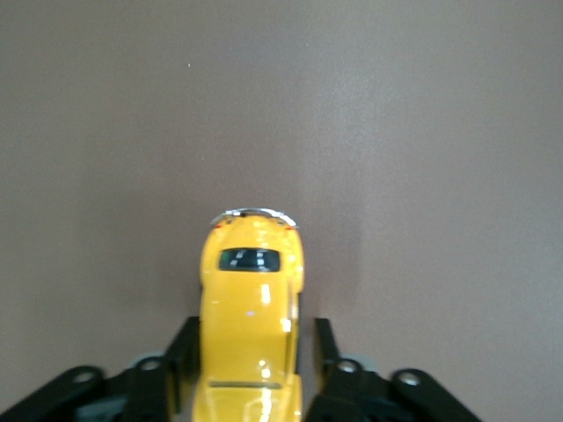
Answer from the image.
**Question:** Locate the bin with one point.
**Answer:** Not in the image.

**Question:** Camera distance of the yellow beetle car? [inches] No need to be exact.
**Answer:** 5 in.

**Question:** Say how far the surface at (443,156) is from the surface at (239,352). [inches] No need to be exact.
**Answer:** 6 in.

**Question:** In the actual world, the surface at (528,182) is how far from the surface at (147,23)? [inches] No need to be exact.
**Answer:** 9 in.

